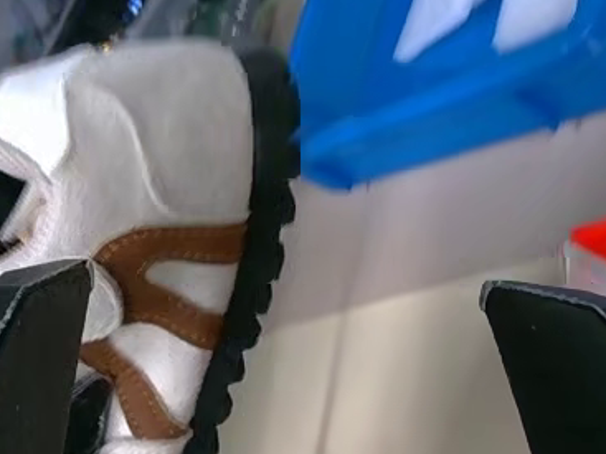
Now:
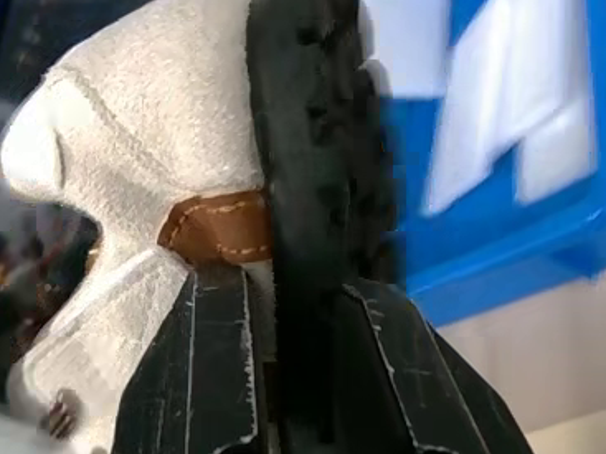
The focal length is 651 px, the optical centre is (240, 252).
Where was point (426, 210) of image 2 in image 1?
[400, 53]
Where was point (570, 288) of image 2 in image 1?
[530, 138]
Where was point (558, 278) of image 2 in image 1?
[521, 126]
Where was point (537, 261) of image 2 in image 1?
[500, 103]
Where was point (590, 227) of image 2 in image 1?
[561, 64]
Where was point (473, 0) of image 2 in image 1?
out of view
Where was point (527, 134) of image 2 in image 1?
out of view
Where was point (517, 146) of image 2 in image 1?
out of view
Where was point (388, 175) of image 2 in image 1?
on the gripper
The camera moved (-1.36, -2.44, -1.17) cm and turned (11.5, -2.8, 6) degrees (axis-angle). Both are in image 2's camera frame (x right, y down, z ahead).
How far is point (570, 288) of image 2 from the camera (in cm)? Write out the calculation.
In image 1: (530, 138)
Lens distortion: small
With the camera's turn undone = (530, 138) rotated by (-11.5, 2.8, -6) degrees = (556, 237)
Disparity in y = 237 − 288 = -51 px
Pixels from centre = 237 − 252 = -15 px
Depth = (focal length × move down − pixels from centre × move ahead) ÷ disparity = (651 × (-2.44) − (-15) × (-1.17)) ÷ (-51) = (-1588.44 − 17.55) ÷ (-51) = -1605.99 ÷ (-51) = 31.5 cm
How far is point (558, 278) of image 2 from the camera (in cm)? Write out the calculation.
In image 1: (521, 126)
Lens distortion: small
With the camera's turn undone = (521, 126) rotated by (-11.5, 2.8, -6) degrees = (545, 227)
Disparity in y = 227 − 278 = -51 px
Pixels from centre = 227 − 252 = -25 px
Depth = (focal length × move down − pixels from centre × move ahead) ÷ disparity = (651 × (-2.44) − (-25) × (-1.17)) ÷ (-51) = (-1588.44 − 29.25) ÷ (-51) = -1617.69 ÷ (-51) = 31.7 cm
